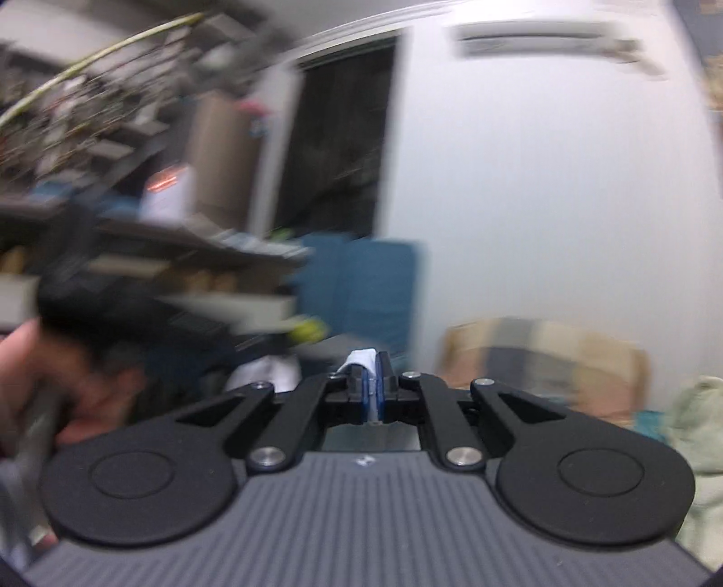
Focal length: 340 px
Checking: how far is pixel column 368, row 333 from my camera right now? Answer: about 59.3 in
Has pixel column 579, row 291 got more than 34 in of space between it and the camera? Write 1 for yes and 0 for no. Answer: 1
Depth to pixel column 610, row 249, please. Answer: about 42.6 in
